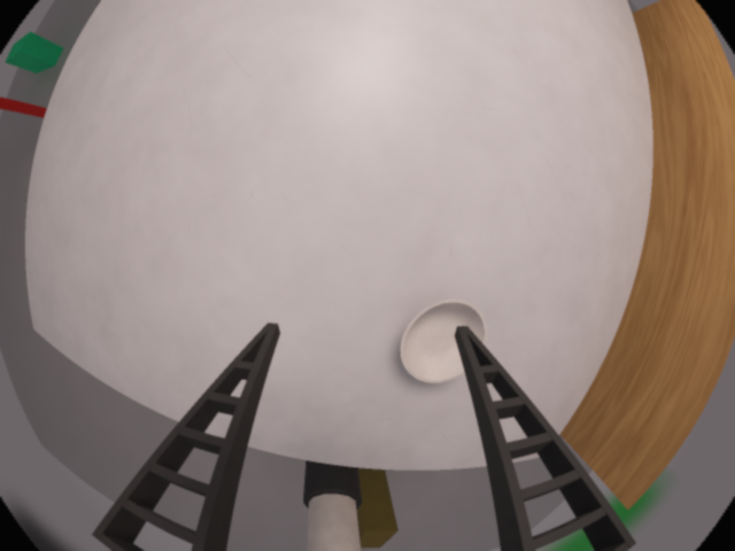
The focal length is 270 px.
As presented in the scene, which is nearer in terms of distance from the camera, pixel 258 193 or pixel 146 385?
pixel 258 193

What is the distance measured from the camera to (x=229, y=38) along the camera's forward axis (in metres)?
0.170

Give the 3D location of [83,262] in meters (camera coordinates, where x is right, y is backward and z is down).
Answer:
(-0.358, -0.197, -0.017)

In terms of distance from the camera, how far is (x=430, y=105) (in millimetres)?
212

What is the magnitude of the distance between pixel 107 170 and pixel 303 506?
2.494m

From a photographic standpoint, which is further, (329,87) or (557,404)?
(557,404)

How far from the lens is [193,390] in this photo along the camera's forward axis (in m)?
0.250

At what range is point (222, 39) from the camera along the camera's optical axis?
0.554 feet

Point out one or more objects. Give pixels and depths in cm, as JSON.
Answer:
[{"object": "bowl", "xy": [438, 341], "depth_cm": 26.2}]

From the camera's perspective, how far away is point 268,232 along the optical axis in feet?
0.732

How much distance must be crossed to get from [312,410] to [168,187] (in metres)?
0.282

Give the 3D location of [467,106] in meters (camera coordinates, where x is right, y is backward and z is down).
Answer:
(0.100, -0.215, -0.168)

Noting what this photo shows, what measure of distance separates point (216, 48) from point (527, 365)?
0.522 m

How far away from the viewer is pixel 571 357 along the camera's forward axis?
1.001 feet

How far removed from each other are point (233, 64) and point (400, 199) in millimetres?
217

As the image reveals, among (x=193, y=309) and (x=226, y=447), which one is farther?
(x=193, y=309)

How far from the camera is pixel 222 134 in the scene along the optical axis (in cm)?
19.7

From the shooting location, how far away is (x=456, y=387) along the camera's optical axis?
0.933 feet
